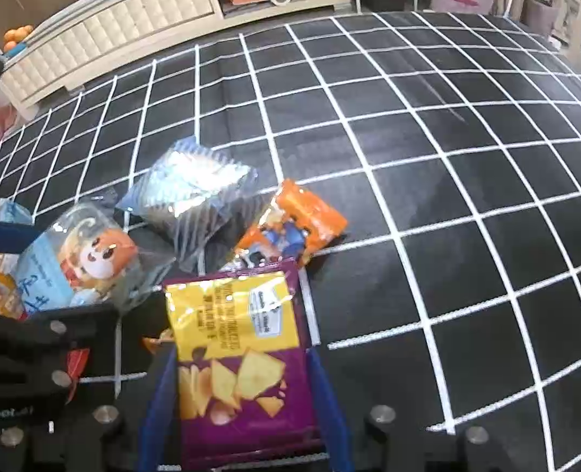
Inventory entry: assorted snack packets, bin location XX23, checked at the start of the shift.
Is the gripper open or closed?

Open, around a packet

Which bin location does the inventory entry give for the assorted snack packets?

Bin location XX23

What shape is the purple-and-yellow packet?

The purple-and-yellow packet is roughly rectangular.

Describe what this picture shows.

Several colourful snack packets lie on a black surface with a white grid pattern, with parts of a gripper at the near edge and a cream-coloured basket-like object in the background.

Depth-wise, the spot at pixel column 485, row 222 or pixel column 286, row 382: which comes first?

Pixel column 286, row 382.

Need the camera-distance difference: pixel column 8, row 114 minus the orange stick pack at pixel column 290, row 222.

Pixel column 8, row 114 is 1270 mm farther back.

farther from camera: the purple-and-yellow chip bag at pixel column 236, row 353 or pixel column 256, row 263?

Pixel column 256, row 263 sits farther back.

